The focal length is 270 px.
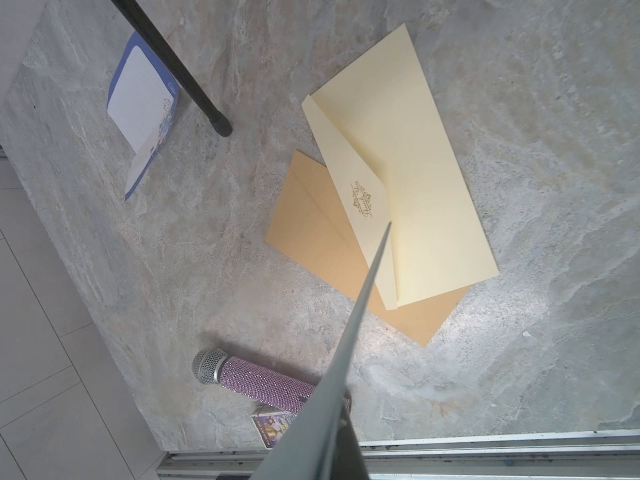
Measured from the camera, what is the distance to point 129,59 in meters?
0.366

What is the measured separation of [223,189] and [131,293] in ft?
0.990

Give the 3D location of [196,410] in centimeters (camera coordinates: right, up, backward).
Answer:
(-23.2, -29.9, -49.4)

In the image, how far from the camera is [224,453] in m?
0.497

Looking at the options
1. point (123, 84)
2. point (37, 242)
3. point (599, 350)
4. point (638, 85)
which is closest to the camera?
point (638, 85)

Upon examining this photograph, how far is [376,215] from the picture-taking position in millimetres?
279

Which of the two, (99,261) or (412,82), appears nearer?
(412,82)

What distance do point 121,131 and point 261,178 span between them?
24.3 centimetres

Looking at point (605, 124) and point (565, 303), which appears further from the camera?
point (565, 303)

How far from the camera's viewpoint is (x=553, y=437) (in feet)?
0.840

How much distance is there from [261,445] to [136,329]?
1.023 ft

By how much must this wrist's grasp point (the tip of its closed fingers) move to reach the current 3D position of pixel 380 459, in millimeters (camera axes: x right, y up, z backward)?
(82, -226, -262)

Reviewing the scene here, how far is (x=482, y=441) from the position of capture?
28.7cm

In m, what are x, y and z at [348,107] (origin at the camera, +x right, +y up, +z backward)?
(0.028, 0.119, -0.268)

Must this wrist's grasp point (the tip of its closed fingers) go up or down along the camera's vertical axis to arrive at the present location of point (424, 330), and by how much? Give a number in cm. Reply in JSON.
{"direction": "down", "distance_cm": 3.7}

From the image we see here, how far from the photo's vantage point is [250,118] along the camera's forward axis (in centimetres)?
31.6

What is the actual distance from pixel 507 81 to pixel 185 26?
13.44 inches

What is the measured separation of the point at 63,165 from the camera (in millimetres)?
486

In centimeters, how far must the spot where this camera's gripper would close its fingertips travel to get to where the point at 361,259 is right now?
21.2

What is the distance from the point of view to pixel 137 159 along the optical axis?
38.8 cm

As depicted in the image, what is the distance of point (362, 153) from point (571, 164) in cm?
16.8

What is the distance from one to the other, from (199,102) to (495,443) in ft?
1.513

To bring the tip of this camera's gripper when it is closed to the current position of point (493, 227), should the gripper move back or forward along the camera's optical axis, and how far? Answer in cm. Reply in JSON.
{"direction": "forward", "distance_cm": 14.8}

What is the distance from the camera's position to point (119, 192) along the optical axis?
1.453 feet

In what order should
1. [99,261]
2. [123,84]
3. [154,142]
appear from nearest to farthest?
[154,142] < [123,84] < [99,261]

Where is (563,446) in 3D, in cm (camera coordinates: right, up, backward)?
(24.3, -19.1, -25.4)
